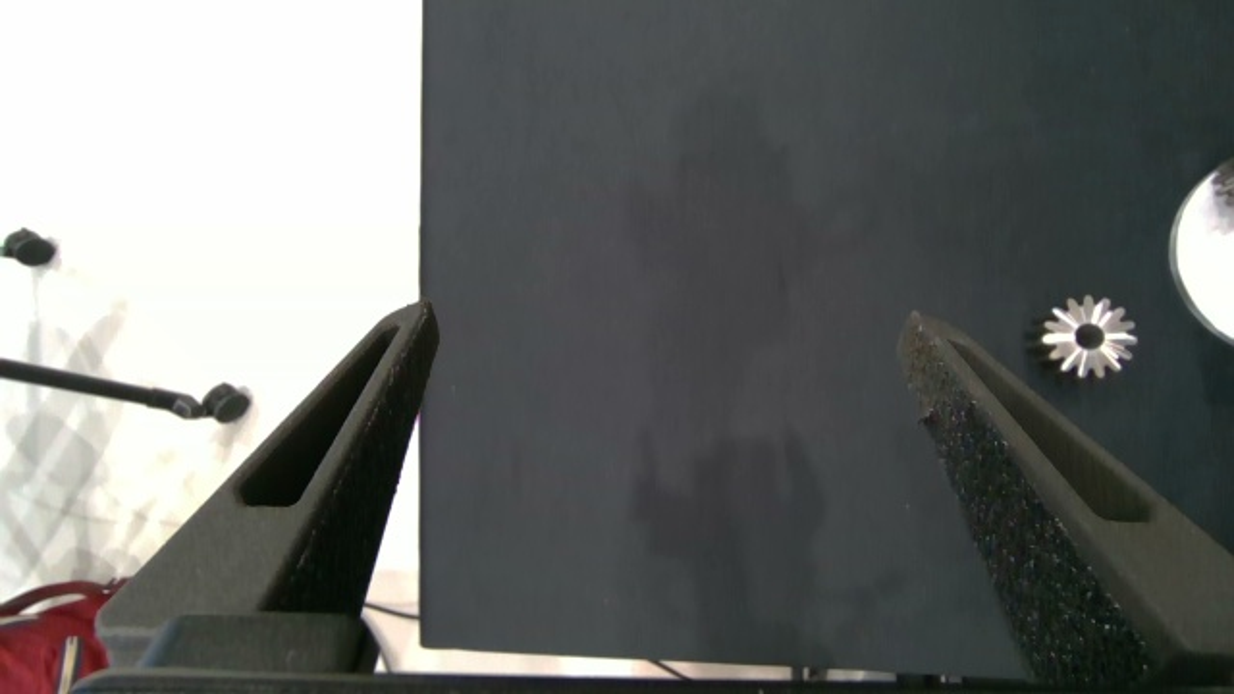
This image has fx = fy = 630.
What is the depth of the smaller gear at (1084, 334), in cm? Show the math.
Actual span: about 4.7 cm
Opposite edges: (1057, 317), (1124, 359)
Apparent span = sqrt((1124 - 1057)^2 + (359 - 317)^2) = 79 px
Distance = focal length * actual span / apparent span = 630 * 4.7 / 79 = 37.5 cm
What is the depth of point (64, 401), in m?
1.529
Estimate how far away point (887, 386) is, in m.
0.427
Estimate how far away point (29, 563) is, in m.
1.510
